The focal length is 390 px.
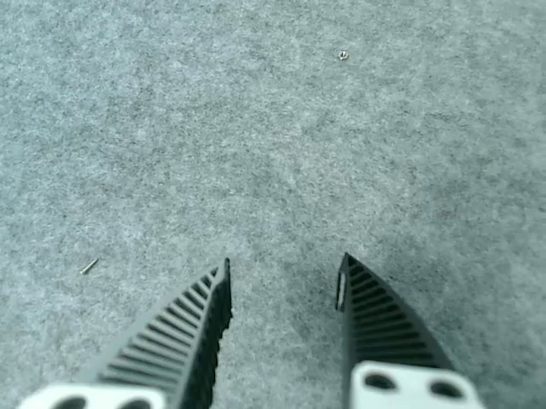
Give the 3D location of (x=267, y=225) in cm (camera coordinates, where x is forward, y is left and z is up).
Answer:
(16.3, -0.1, -1.0)

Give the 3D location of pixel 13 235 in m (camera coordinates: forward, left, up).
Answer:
(0.164, 0.106, -0.015)

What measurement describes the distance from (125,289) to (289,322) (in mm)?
67

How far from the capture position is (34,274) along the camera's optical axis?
0.524 ft

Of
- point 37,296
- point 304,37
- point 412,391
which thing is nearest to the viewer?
point 412,391

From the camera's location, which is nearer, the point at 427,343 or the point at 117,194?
the point at 427,343

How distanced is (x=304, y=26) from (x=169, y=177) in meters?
0.098

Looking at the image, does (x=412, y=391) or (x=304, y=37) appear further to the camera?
(x=304, y=37)

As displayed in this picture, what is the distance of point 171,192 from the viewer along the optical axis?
0.167m

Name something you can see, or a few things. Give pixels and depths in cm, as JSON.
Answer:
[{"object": "thin pin", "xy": [88, 267], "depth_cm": 16.0}, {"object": "tiny nut", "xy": [344, 54], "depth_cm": 18.4}]

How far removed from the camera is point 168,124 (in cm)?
17.5

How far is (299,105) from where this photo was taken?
177mm

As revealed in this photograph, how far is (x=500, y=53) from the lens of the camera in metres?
0.183

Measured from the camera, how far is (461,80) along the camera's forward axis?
179 mm

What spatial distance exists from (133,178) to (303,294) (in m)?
0.088

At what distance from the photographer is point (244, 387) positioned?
0.484 feet

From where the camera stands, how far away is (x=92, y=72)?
0.183 metres
